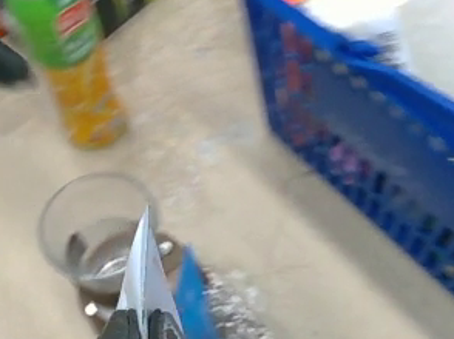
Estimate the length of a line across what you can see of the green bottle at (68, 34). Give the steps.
Real span ≈ 6.3 cm
Opposite edges: (27, 48), (100, 24)
Apparent span = √((100 − 27)² + (48 − 24)²) = 77 px
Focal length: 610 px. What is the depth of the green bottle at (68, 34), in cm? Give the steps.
Distance from the camera = focal length × real span / apparent span = 610 × 6.3 / 77 = 49.9 cm
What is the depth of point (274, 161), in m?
0.569
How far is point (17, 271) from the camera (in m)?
0.561
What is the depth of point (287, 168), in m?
0.564
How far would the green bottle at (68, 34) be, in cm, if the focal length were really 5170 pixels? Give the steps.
Distance from the camera = focal length × real span / apparent span = 5170 × 6.3 / 77 = 423.0 cm
